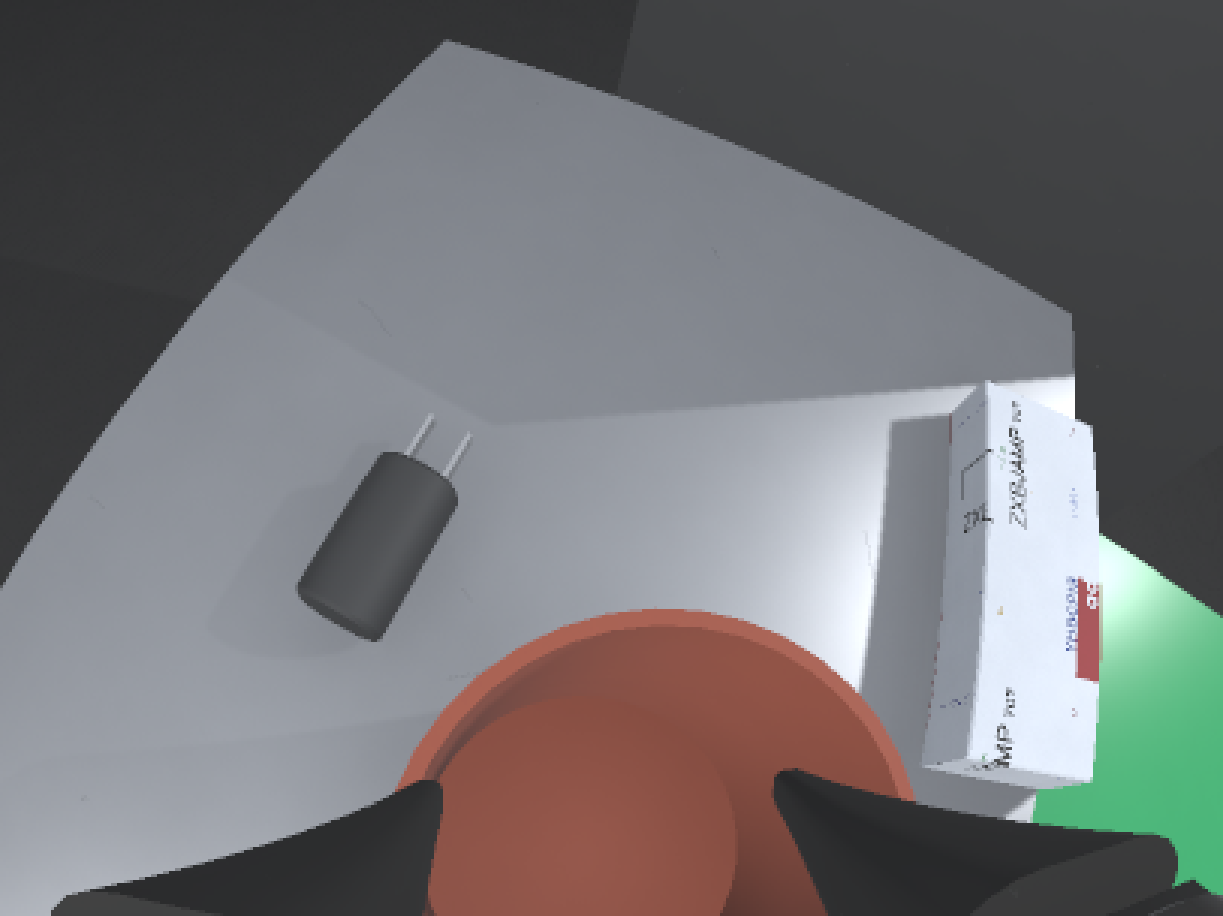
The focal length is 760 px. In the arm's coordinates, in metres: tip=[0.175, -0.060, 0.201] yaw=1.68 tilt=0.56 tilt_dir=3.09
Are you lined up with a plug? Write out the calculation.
Plug: at (381, 540)
Spot straight below the gripper: (532, 798)
Offset right in the image ≈ -0.042 m
Offset up in the image ≈ 0.064 m
Image right, in the arm's axes = (cos(yaw), sin(yaw)) = (cos(1.68), sin(1.68)) = (-0.109, 0.994)
Image up, in the arm's axes = (-sin(yaw), cos(yaw)) = (-0.994, -0.109)
Move = offset right · image right + offset up · image up = -0.042 · (-0.109, 0.994) + 0.064 · (-0.994, -0.109) = (-0.059, -0.049) m
Goal = tip + move = (0.175, -0.060) + (-0.059, -0.049) = (0.116, -0.109) m
Length of the move = √((-0.059)² + (-0.049)²) = 0.077 m
Lined up (within 0.02 m)? 0.077 ≥ 0.02, so no
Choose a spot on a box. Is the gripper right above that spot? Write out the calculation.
Box: at (1019, 598)
Spot straight below the gripper: (532, 798)
Offset right in the image ≈ 0.151 m
Offset up in the image ≈ 0.048 m
Image right, in the arm's axes = (cos(yaw), sin(yaw)) = (cos(1.68), sin(1.68)) = (-0.109, 0.994)
Image up, in the arm's axes = (-sin(yaw), cos(yaw)) = (-0.994, -0.109)
Move = offset right · image right + offset up · image up = 0.151 · (-0.109, 0.994) + 0.048 · (-0.994, -0.109) = (-0.064, 0.145) m
Goal = tip + move = (0.175, -0.060) + (-0.064, 0.145) = (0.111, 0.085) m
Length of the move = √((-0.064)² + 0.145²) = 0.158 m
Lined up (within 0.02 m)? 0.158 ≥ 0.02, so no
